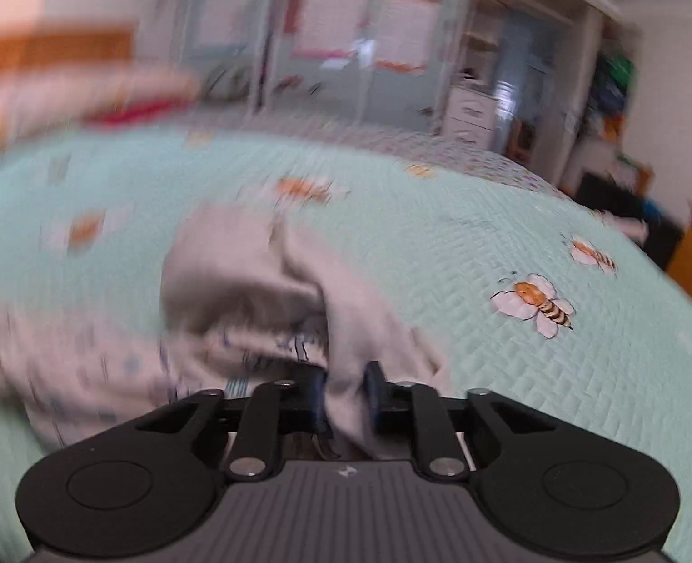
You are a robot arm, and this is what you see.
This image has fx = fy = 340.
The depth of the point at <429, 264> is 39.9 centimeters.
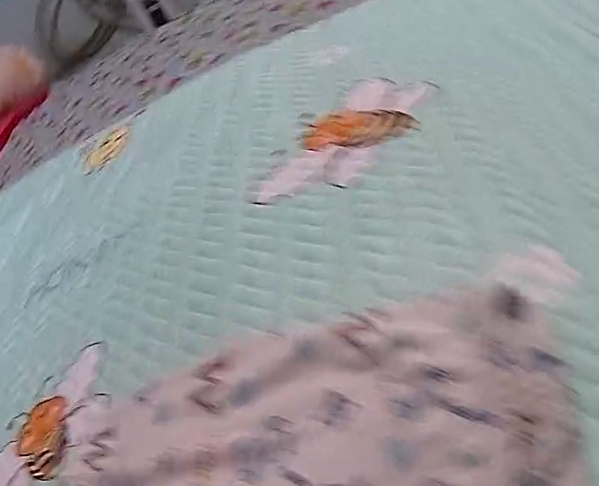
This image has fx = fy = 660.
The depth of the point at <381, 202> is 43.2 centimeters.
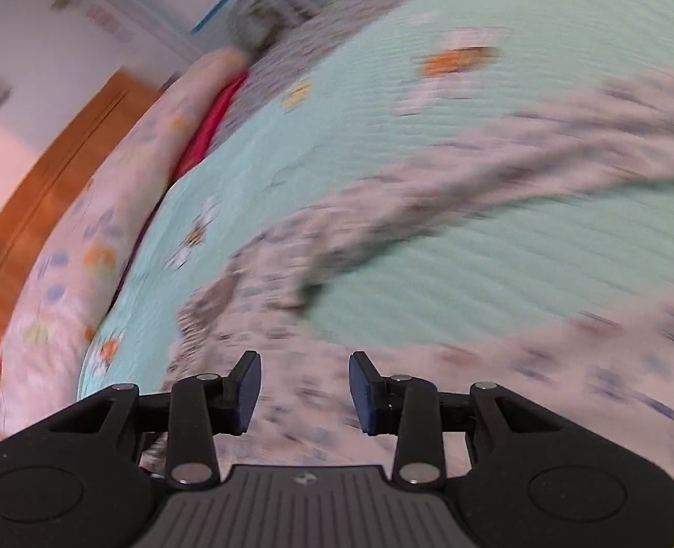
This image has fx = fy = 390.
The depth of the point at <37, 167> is 110.4 centimeters.
